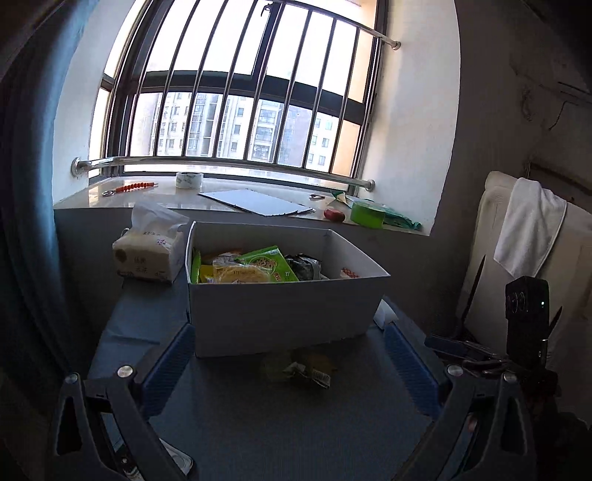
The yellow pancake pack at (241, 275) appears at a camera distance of 30.6 cm.
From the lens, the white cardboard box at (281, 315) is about 27.7 cm away.
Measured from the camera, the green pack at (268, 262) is 36.9 cm away.
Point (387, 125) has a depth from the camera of 89.8 cm.
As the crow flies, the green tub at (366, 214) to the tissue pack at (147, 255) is 53.9 cm.
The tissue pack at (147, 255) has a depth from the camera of 35.9 cm.
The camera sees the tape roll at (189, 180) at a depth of 66.5 cm.
